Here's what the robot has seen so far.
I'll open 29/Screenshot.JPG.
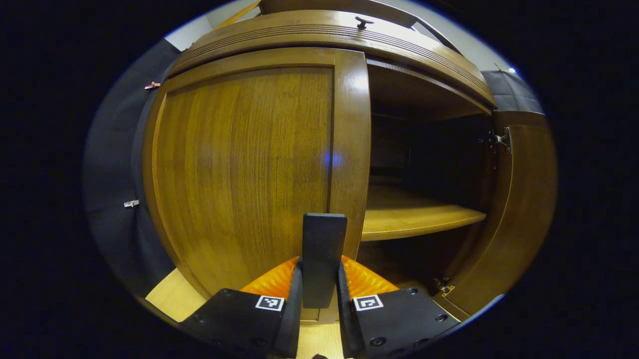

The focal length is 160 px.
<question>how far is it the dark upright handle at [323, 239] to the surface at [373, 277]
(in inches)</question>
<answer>2 inches.</answer>
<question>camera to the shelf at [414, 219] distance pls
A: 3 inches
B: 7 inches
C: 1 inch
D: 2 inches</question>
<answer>B</answer>
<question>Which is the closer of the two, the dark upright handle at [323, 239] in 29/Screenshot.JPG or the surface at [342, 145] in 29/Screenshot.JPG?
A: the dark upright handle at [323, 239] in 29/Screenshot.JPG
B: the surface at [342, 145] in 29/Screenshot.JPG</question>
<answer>A</answer>
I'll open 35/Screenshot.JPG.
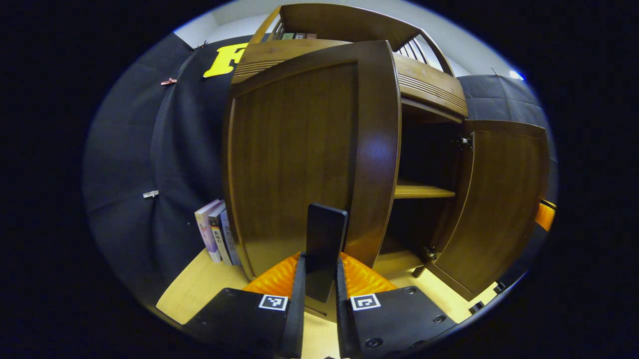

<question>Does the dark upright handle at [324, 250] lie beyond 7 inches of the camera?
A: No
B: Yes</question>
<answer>A</answer>
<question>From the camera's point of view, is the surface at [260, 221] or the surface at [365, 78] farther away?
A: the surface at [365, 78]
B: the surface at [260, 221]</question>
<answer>B</answer>
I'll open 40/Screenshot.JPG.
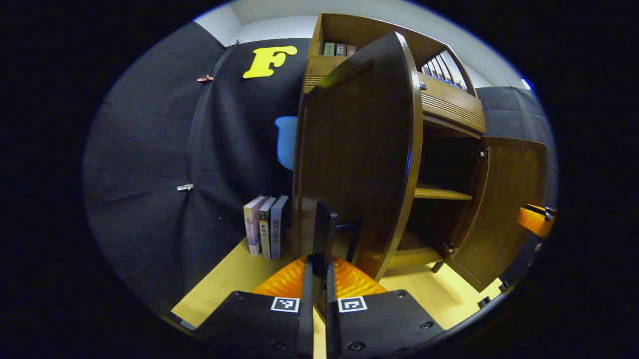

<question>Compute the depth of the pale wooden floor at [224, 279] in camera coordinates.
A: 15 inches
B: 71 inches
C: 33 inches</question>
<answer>A</answer>
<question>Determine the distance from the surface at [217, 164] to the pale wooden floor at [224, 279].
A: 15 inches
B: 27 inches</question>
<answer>B</answer>
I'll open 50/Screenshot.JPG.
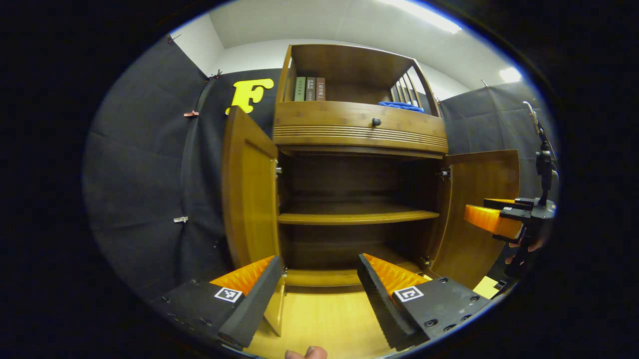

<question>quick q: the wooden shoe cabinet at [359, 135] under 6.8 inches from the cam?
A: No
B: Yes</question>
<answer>A</answer>
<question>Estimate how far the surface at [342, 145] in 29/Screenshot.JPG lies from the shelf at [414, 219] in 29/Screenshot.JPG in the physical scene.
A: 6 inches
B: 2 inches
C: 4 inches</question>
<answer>A</answer>
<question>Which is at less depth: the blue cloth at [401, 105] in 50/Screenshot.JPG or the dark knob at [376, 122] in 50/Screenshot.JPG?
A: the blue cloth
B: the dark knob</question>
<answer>B</answer>
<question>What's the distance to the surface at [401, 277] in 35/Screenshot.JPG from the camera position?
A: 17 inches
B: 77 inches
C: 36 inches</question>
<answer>A</answer>
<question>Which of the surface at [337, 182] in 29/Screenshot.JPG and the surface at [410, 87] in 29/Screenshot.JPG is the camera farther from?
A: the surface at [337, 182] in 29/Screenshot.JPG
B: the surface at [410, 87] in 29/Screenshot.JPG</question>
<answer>B</answer>
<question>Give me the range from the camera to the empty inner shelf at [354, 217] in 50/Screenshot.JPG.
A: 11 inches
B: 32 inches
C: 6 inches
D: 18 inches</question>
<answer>D</answer>
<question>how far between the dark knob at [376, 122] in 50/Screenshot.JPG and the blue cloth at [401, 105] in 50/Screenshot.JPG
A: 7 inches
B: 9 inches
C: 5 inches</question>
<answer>B</answer>
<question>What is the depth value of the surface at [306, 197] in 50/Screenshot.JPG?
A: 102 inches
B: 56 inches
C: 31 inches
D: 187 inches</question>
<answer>C</answer>
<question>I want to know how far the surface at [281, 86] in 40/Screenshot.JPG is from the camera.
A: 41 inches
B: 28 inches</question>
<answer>B</answer>
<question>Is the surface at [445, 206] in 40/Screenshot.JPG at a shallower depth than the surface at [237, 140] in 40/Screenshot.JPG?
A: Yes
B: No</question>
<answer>A</answer>
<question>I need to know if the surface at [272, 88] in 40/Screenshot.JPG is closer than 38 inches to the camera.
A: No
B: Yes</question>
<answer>B</answer>
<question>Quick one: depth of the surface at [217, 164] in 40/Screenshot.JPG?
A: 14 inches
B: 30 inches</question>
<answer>B</answer>
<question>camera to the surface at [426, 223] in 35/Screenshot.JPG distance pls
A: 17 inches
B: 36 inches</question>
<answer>A</answer>
